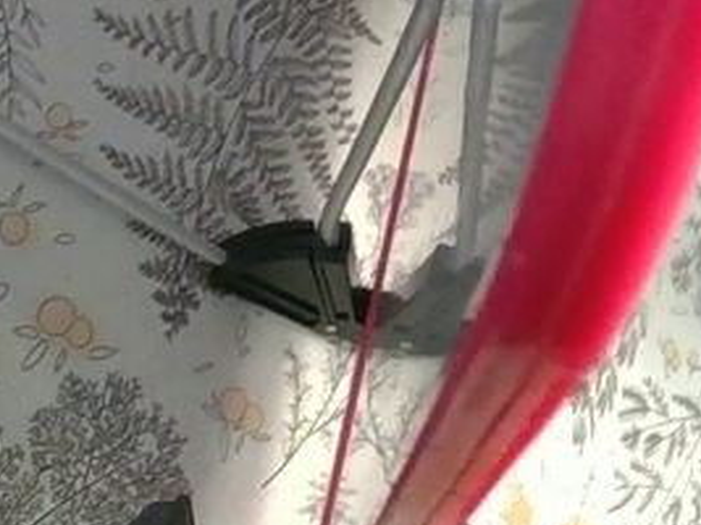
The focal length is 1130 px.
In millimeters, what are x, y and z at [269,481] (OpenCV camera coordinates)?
(-24, 63, 321)

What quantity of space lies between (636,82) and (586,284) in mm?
10

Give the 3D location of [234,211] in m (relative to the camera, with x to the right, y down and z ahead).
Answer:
(-0.034, -0.014, 0.332)

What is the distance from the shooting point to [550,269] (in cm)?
5.3

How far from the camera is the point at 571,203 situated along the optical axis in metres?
0.05

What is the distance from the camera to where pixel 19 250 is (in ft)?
0.91

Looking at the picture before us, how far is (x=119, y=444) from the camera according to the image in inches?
11.32

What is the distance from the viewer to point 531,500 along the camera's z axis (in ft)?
1.33

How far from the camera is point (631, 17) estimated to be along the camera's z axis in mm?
46

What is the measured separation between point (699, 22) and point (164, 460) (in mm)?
266

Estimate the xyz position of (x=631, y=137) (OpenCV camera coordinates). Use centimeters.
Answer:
(1.2, -0.5, 4.8)

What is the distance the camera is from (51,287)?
283 millimetres

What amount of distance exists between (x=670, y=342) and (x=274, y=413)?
0.24m

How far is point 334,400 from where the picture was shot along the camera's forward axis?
0.34 m

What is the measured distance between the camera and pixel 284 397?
13.05 inches
